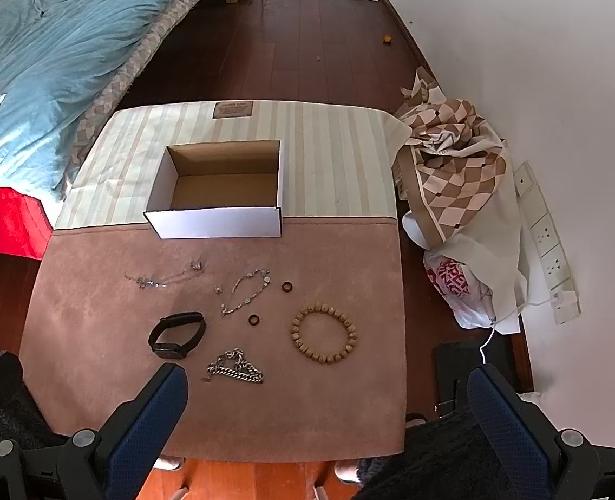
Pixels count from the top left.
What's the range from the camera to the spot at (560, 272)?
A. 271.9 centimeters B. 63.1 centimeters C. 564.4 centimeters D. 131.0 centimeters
B
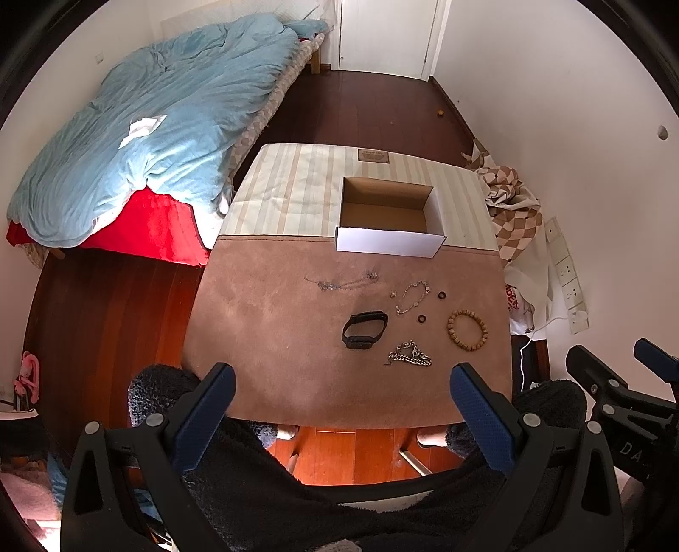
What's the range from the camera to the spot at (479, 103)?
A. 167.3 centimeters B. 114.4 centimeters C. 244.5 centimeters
B
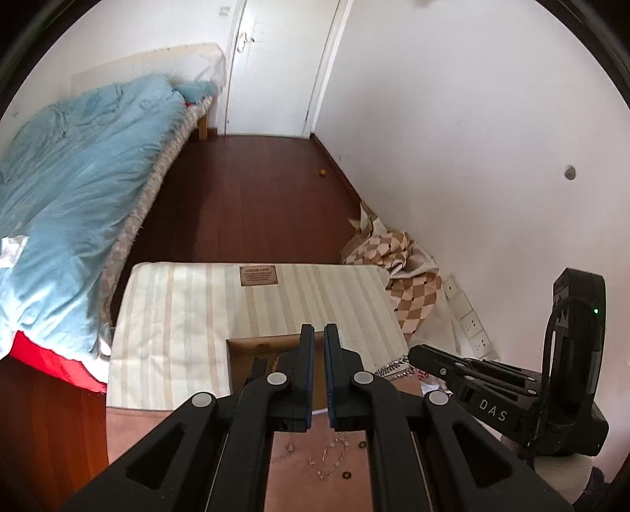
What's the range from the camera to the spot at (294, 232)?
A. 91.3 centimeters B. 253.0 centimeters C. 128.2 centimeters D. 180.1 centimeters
C
